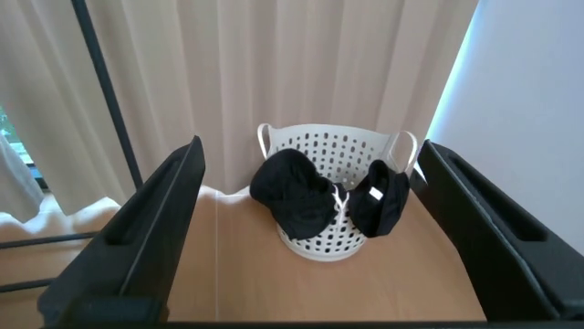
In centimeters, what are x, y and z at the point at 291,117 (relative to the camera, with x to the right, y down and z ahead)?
(0.2, -16.5, 100.8)

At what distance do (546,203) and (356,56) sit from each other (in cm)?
63.9

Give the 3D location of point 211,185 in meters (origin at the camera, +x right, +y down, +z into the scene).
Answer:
(-0.311, 0.078, 1.154)

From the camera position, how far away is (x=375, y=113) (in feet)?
3.468

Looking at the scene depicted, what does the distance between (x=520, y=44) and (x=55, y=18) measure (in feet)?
3.816

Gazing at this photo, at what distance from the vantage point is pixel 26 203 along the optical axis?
3.212 feet

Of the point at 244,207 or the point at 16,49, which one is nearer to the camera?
the point at 16,49

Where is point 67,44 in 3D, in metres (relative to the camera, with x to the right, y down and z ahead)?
(-0.562, -0.307, 0.732)

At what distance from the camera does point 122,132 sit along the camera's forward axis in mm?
691

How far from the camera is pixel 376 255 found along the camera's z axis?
1001mm

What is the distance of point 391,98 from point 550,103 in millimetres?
439

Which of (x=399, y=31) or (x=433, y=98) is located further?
(x=433, y=98)

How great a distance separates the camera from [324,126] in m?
1.046

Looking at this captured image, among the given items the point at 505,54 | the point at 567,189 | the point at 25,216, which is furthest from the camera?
the point at 25,216

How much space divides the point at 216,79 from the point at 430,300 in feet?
3.015

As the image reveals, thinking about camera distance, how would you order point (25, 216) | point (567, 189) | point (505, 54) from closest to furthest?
1. point (567, 189)
2. point (505, 54)
3. point (25, 216)

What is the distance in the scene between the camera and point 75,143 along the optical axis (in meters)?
0.920

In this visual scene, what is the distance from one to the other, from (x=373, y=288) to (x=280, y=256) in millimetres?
308

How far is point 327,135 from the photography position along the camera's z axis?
1063mm

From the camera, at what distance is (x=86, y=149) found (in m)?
0.932

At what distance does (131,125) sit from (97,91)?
0.467ft

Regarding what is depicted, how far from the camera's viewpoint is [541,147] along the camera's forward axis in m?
0.727
